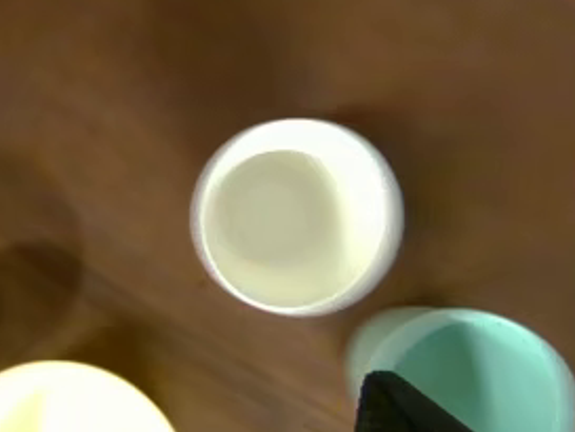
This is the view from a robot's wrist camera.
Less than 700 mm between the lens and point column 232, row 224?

yes

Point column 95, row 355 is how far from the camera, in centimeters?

approximately 34.7 cm

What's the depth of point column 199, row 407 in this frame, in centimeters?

approximately 35.3 cm

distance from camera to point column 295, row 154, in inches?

approximately 12.9 in

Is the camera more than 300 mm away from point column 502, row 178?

yes

